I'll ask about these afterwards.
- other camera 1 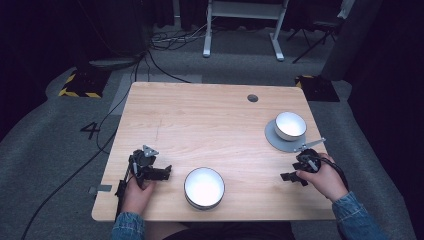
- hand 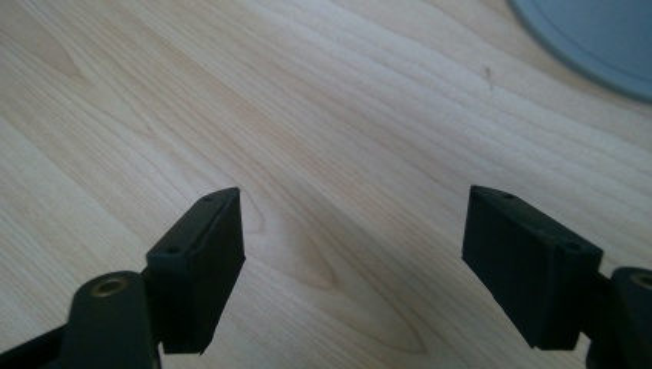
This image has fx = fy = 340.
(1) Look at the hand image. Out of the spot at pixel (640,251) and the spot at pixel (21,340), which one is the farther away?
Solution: spot at pixel (21,340)
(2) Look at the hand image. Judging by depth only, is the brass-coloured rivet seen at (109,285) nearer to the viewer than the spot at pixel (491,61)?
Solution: yes
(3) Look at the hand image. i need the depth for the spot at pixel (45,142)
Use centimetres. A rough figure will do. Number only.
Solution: 16
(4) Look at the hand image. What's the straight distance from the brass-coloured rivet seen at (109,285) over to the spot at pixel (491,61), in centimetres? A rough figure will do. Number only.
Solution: 15
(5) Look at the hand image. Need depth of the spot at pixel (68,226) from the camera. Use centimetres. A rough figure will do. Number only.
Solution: 15
